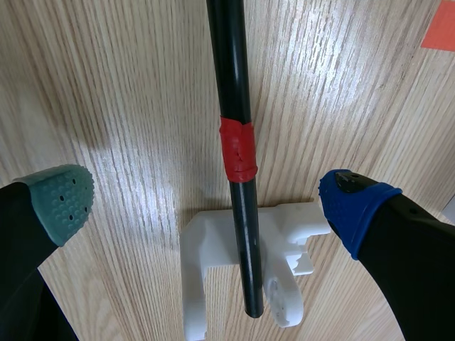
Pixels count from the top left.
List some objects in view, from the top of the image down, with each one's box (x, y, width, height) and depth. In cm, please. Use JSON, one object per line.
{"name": "black rod", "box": [207, 0, 57, 318], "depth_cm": 8.0}
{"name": "white plastic bracket", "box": [180, 202, 151, 139], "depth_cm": 15.7}

